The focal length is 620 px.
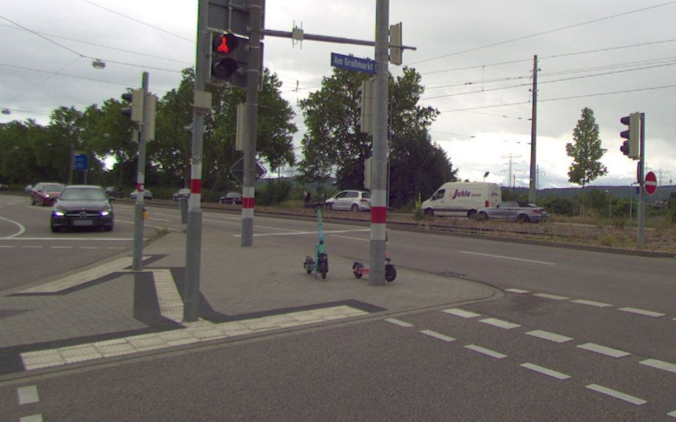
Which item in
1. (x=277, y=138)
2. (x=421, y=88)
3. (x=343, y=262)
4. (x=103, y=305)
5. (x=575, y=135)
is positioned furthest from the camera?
(x=277, y=138)

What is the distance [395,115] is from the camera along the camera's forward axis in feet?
187

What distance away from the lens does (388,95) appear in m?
56.8

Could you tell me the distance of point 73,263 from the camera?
12977mm

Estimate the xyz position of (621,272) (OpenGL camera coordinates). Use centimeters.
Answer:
(529, -111, -1127)

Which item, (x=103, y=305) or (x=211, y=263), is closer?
(x=103, y=305)

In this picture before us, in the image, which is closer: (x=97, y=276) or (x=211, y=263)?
(x=97, y=276)

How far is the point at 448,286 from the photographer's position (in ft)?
30.6

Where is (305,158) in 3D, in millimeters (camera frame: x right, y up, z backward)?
(-3333, 5300, -66370)

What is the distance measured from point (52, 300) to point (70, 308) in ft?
2.76

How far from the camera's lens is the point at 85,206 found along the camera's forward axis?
20.4 metres

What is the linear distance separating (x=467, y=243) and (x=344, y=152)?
43384 mm

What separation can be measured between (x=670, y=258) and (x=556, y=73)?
41.1ft

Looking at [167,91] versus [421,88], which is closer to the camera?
[421,88]

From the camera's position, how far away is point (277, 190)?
230 feet

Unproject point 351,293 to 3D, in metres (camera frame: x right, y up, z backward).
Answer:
(0.22, -1.11, -8.88)

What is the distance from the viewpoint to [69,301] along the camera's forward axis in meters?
8.58

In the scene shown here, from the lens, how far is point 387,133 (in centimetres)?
5791

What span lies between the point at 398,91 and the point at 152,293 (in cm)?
5013

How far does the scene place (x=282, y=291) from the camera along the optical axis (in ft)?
30.1

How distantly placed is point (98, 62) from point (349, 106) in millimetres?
26015

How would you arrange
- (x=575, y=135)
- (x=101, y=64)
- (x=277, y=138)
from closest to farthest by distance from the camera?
(x=101, y=64) → (x=575, y=135) → (x=277, y=138)

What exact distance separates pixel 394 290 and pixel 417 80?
54.0 m
